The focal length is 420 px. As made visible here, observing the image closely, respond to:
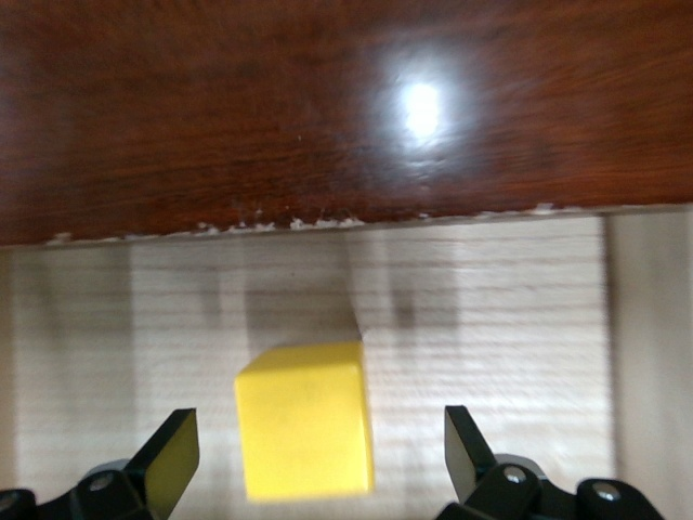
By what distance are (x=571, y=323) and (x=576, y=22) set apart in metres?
0.131

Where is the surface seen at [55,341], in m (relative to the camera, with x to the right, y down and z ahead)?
(-0.151, 0.041, 0.214)

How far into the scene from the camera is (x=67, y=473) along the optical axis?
20.9 cm

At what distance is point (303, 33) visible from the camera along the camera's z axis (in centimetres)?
12.1

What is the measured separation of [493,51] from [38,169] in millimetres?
137

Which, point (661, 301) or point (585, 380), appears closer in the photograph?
point (661, 301)

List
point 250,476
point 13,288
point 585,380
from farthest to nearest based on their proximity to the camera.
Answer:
point 13,288, point 585,380, point 250,476

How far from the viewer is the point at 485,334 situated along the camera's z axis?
198 millimetres

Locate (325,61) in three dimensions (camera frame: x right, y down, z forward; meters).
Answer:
(-0.007, -0.058, 0.120)

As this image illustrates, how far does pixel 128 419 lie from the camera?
20.8cm

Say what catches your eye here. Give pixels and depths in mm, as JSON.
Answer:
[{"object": "yellow block", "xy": [305, 420], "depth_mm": 147}]

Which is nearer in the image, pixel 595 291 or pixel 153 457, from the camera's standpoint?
pixel 153 457

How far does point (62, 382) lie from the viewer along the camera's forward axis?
21.2cm

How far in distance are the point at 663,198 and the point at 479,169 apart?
4.9 cm

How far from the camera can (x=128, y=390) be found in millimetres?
209

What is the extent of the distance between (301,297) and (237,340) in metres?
0.038

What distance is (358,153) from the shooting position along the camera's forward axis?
0.386ft

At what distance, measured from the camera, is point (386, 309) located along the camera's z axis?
20.2cm
